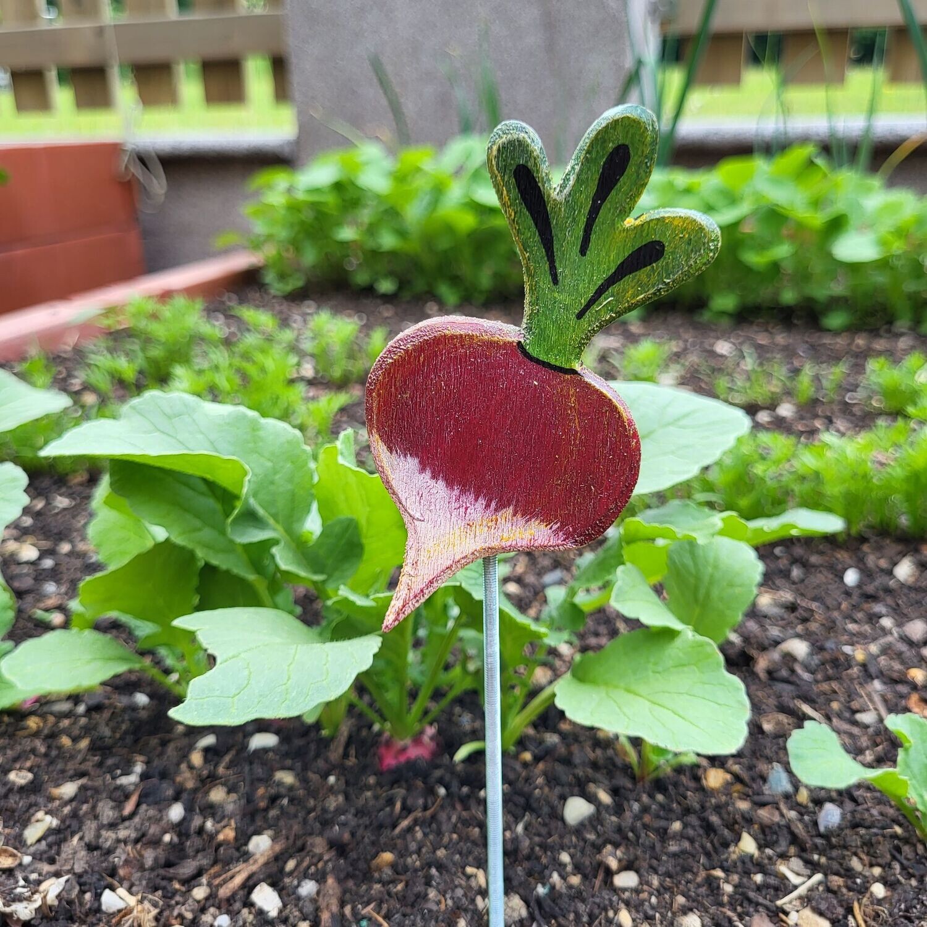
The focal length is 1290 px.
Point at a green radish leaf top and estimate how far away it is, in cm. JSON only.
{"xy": [592, 230], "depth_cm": 40.7}
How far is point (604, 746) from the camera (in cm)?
56.1
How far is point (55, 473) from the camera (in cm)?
76.1
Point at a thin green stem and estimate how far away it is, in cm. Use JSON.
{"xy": [435, 670], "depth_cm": 52.4}
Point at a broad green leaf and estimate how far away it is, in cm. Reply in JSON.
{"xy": [214, 459], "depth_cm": 48.5}
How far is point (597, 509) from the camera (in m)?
0.417
